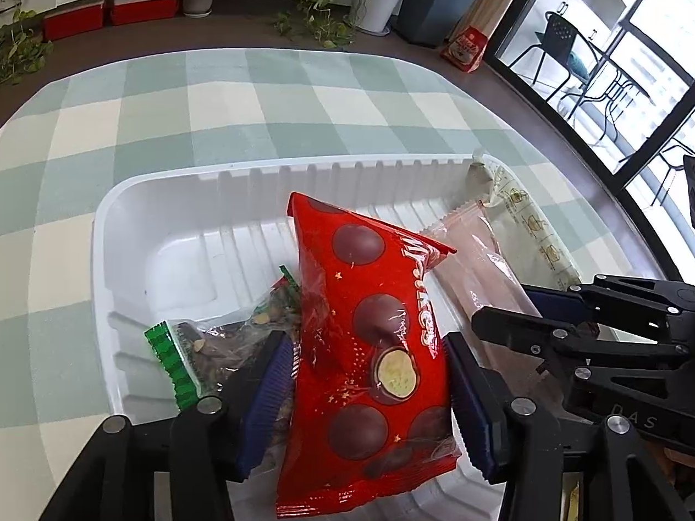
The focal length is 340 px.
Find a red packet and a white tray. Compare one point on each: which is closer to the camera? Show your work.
Red packet: at (370, 428), depth: about 9.0 cm
White tray: at (184, 242), depth: about 14.7 cm
Compare the depths: 9.0 < 14.7
Closer: red packet
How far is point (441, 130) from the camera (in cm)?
29.2
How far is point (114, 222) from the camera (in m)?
0.112
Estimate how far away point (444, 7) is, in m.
1.616
